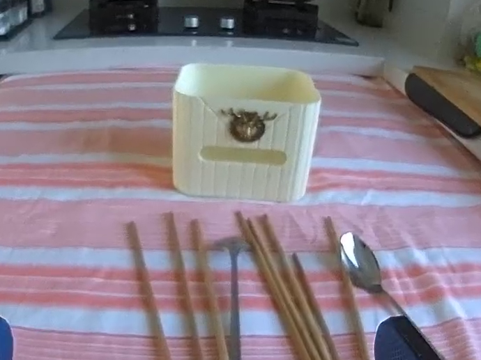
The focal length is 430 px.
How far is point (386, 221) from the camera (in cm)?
47.2
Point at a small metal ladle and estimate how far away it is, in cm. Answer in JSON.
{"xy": [235, 293], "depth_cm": 37.6}
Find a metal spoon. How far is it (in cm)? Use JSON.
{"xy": [364, 267], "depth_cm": 39.1}
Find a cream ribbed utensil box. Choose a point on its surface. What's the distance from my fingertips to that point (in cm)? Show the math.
Where the fingertips would meet: pixel (191, 308), depth ≈ 13.1 cm
Cream ribbed utensil box: pixel (245, 133), depth ≈ 45.4 cm
Forward = object depth − fingertip depth = 45.4 − 13.1 = 32.3 cm
Right of the fingertips ≈ 5.7 cm
Down from the fingertips ≈ -10.2 cm
Straight-line distance = √(forward² + right² + down²) = √(32.3² + 5.7² + (-10.2)²) = 34.3 cm
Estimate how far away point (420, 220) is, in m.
0.472
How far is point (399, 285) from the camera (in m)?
0.387
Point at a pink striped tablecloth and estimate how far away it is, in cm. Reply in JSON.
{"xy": [57, 182], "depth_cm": 52.1}
